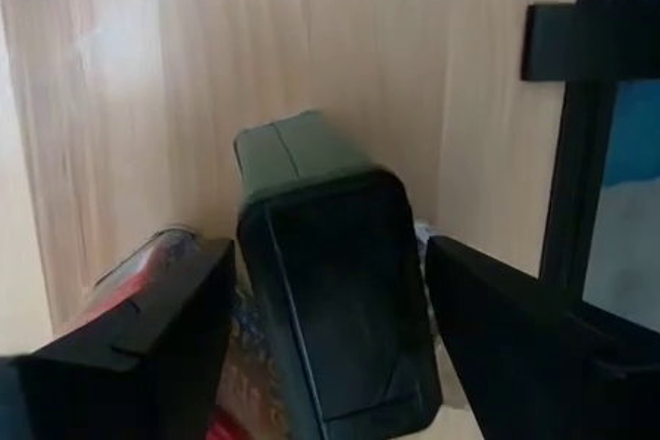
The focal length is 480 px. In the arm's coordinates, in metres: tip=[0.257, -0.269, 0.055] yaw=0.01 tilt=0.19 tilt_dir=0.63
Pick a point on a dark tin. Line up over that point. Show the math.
Dark tin: at (330, 295)
Going straight down, the gripper lands at: (324, 263)
Gap right in the picture: about -0.005 m
Gap up in the picture: about 0.004 m
Picture right, in the arm's axes = (cos(yaw), sin(yaw)) = (cos(0.01), sin(0.01)) = (1.000, 0.010)
Picture up, in the arm's axes = (-sin(yaw), cos(yaw)) = (-0.010, 1.000)
Move = gap right * picture right + gap up * picture up = -0.005 * (1.000, 0.010) + 0.004 * (-0.010, 1.000) = (-0.005, 0.004) m
New position = tip + move = (0.257, -0.269) + (-0.005, 0.004) = (0.252, -0.265) m
Distance to move = sqrt((-0.005)^2 + 0.004^2) = 0.006 m
Lined up already (within 0.02 m)? 0.006 < 0.02, so yes
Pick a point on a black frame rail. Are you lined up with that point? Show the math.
Black frame rail: at (571, 131)
Going straight down, the gripper lands at: (324, 263)
Gap right in the picture: about 0.101 m
Gap up in the picture: about 0.021 m
Picture right, in the arm's axes = (cos(yaw), sin(yaw)) = (cos(0.01), sin(0.01)) = (1.000, 0.010)
Picture up, in the arm's axes = (-sin(yaw), cos(yaw)) = (-0.010, 1.000)
Move = gap right * picture right + gap up * picture up = 0.101 * (1.000, 0.010) + 0.021 * (-0.010, 1.000) = (0.101, 0.022) m
New position = tip + move = (0.257, -0.269) + (0.101, 0.022) = (0.358, -0.247) m
Distance to move = sqrt(0.101^2 + 0.022^2) = 0.103 m
Lined up (within 0.02 m)? 0.103 >= 0.02, so no
